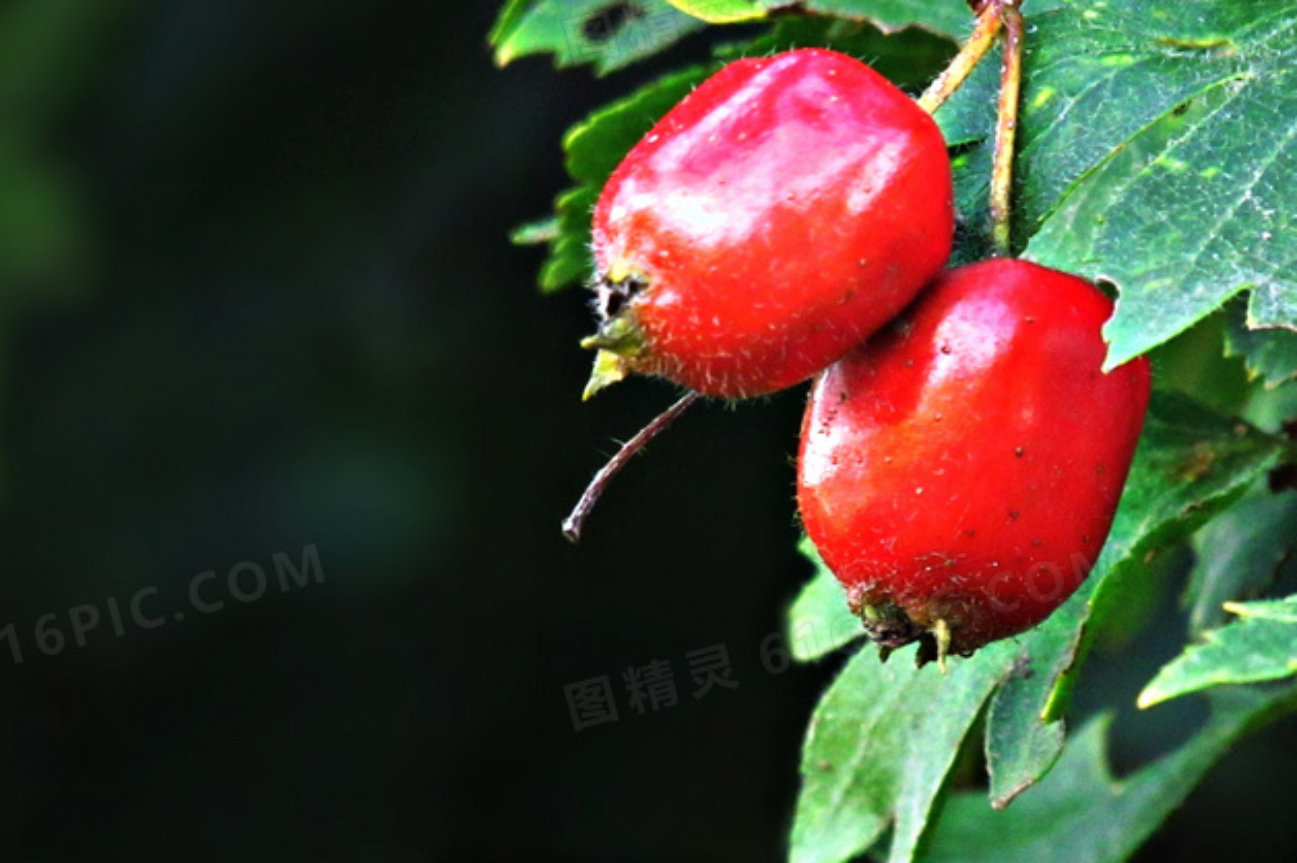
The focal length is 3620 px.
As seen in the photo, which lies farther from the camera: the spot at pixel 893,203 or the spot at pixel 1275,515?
the spot at pixel 1275,515

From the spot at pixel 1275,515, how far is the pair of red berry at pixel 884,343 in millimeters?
30 millimeters

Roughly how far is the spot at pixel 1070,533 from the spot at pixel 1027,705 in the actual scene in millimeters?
15 millimeters

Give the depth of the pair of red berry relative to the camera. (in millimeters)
122 millimeters

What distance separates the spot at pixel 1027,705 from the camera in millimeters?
134 millimeters

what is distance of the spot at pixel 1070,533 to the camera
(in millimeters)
120 millimeters

